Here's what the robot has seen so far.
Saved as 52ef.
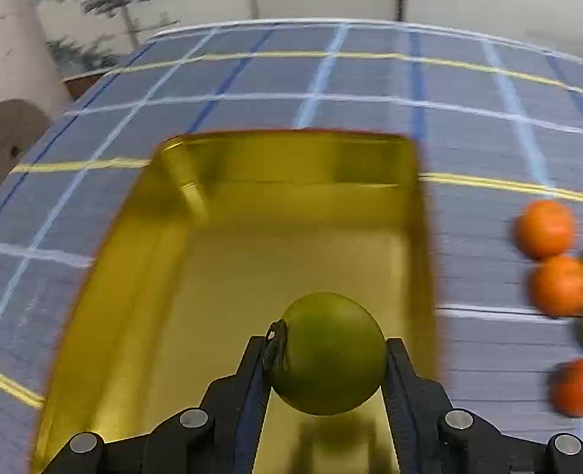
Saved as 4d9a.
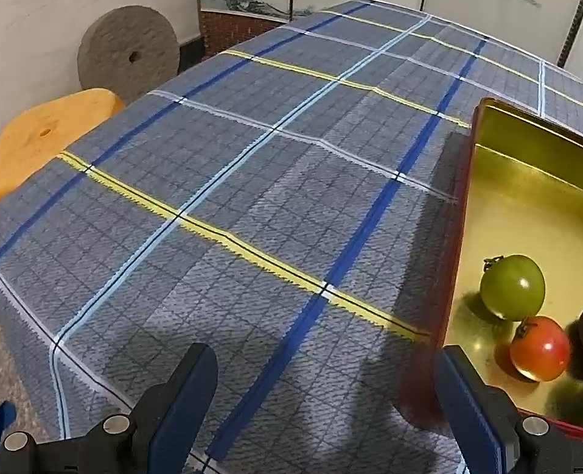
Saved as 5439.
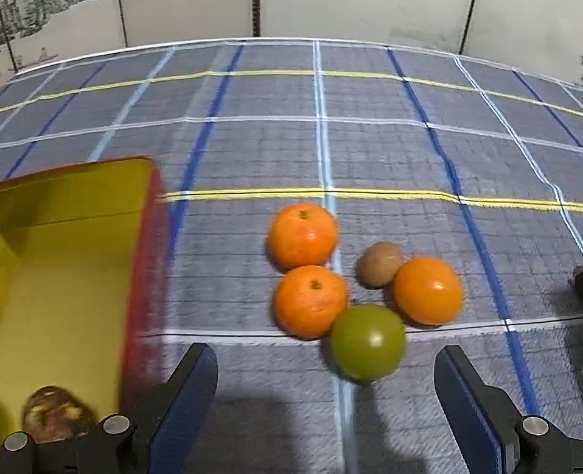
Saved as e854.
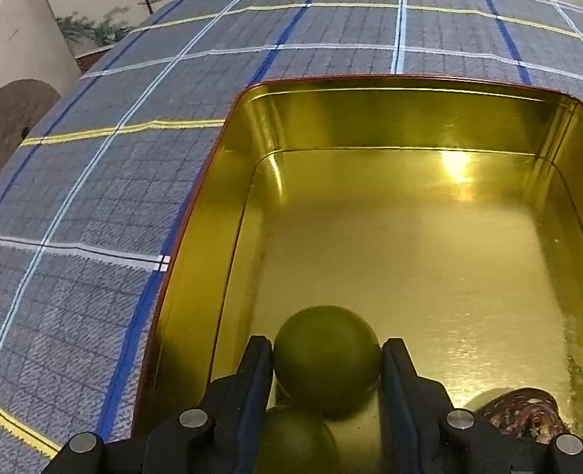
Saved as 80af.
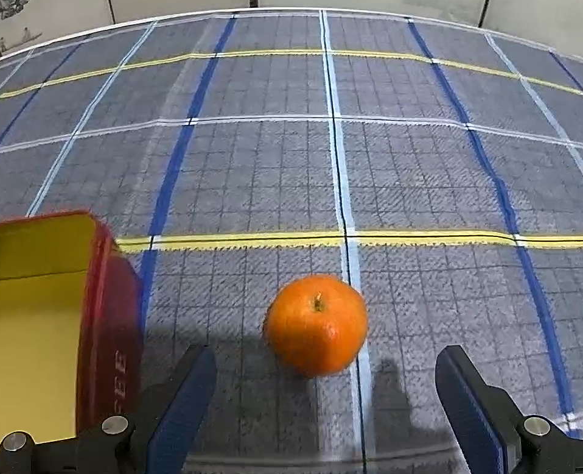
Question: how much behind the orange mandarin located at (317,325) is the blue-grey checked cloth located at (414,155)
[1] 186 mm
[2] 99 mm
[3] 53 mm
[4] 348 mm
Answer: 2

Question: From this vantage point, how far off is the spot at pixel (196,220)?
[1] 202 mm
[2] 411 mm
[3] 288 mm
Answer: 1

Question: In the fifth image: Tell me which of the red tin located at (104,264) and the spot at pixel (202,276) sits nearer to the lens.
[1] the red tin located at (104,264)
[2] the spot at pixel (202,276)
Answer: 1

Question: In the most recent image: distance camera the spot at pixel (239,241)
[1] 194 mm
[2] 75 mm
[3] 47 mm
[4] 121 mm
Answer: 1

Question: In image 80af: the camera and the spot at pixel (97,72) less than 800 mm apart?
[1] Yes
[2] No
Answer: 1

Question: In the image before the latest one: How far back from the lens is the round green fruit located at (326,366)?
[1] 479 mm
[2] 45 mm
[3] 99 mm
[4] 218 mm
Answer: 3

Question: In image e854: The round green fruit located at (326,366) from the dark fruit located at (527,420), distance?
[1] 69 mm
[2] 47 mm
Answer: 1

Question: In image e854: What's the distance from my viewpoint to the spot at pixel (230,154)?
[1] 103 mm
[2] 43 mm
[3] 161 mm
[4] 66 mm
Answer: 3

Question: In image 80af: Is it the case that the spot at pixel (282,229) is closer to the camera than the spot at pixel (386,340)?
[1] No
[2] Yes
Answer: 1

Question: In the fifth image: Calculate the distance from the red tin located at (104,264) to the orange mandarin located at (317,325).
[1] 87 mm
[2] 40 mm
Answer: 1

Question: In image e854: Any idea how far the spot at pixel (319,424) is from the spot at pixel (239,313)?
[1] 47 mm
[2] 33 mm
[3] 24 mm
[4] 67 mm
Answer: 4

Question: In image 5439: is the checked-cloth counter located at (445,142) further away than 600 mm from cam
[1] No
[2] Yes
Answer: 1

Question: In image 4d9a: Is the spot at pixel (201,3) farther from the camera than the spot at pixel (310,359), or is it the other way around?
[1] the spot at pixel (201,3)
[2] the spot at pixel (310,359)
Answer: 1

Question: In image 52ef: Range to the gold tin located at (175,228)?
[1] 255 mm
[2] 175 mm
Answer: 1

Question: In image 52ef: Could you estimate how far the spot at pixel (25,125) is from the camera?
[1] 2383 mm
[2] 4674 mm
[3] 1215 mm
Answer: 3

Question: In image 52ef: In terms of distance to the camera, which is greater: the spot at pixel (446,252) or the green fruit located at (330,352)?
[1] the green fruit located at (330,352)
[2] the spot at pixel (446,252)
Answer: 2

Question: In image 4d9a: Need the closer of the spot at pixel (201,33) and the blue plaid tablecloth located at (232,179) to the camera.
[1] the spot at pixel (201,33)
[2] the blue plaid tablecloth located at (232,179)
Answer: 2

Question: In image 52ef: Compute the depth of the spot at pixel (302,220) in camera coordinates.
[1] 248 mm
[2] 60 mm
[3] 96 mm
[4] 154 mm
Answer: 1

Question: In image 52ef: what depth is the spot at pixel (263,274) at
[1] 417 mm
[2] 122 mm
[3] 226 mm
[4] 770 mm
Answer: 3

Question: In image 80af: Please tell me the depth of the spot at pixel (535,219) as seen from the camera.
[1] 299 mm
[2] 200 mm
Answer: 2

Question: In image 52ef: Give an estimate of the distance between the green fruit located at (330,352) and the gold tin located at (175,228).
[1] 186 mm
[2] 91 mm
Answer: 1

